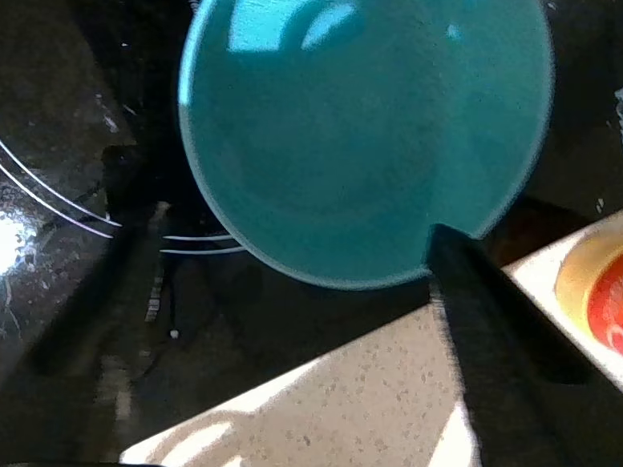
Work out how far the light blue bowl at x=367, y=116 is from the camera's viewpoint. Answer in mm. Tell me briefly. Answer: Close to 210 mm.
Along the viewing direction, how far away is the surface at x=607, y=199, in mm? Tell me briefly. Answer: 280 mm.
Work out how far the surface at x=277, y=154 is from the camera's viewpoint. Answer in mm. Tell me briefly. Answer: 205 mm.
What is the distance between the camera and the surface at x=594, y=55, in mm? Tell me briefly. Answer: 255 mm from the camera.
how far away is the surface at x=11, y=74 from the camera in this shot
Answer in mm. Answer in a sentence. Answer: I'd say 175 mm.
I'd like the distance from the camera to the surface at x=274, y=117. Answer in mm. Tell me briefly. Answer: About 201 mm from the camera.
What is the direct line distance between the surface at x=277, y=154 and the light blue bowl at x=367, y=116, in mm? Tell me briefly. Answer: Just about 38 mm.
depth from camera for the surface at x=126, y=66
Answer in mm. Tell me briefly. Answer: Somewhere near 188 mm.
